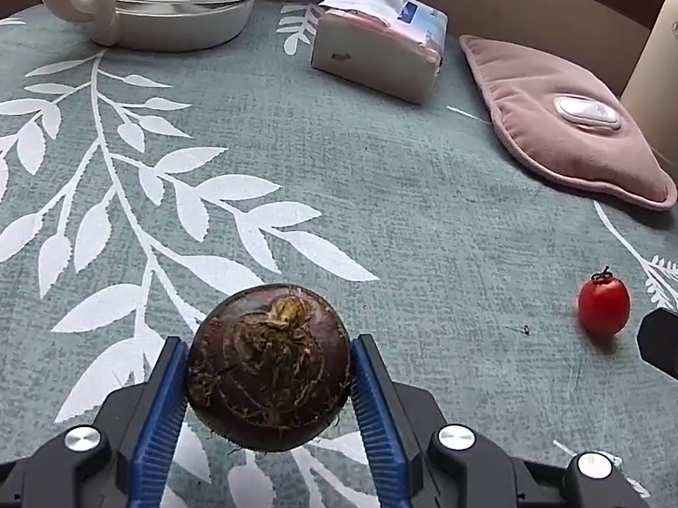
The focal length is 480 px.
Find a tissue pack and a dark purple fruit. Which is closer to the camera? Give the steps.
Tissue pack: at (379, 39), depth ≈ 31.5 cm
Dark purple fruit: at (271, 352), depth ≈ 10.6 cm
Compare the depths: 10.6 < 31.5
Answer: dark purple fruit
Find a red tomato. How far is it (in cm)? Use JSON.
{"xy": [602, 297], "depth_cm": 18.2}
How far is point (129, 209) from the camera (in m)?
0.202
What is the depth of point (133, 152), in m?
0.230
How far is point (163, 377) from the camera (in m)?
0.102
